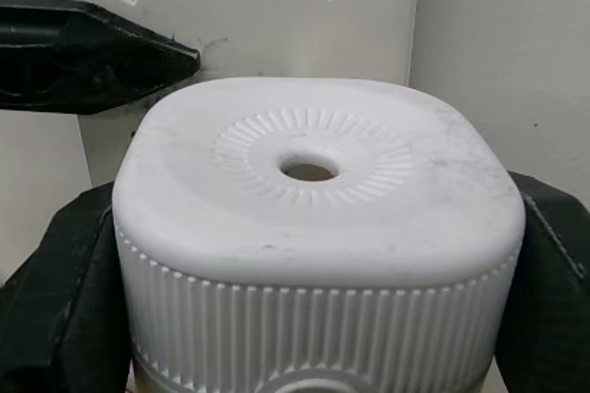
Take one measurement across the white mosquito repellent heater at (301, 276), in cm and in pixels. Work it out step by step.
Actual size ≈ 4.9 cm
Endpoints: (123, 276), (513, 276)
Apparent size = 513 - 123 = 390 px
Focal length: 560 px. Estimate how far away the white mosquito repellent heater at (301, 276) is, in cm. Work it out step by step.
Distance from the camera = focal length * actual size / apparent size = 560 * 4.9 / 390 = 7.0 cm
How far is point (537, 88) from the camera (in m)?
0.161
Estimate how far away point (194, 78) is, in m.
0.142
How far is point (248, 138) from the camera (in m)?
0.090
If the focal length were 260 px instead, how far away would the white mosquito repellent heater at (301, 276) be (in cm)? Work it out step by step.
Distance from the camera = focal length * actual size / apparent size = 260 * 4.9 / 390 = 3.3 cm
